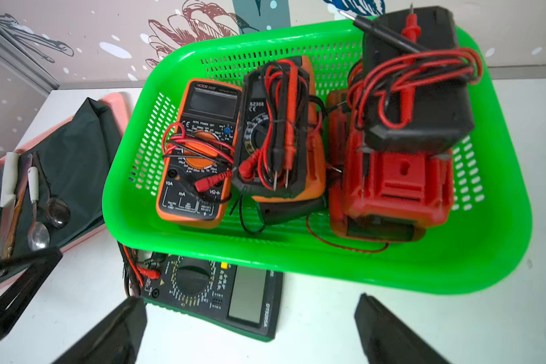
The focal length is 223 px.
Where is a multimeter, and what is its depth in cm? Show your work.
Location: (211, 290)
Opposite edges: (144, 286), (280, 308)
Span in the image = sqrt((280 - 144)^2 + (308 - 286)^2) = 138 px
Physical span: about 16.5 cm
Depth = focal length * physical span / span in the image = 223 * 16.5 / 138 = 26.7 cm
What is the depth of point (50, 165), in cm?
42.8
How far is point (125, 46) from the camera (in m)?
0.45
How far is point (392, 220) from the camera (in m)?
0.20
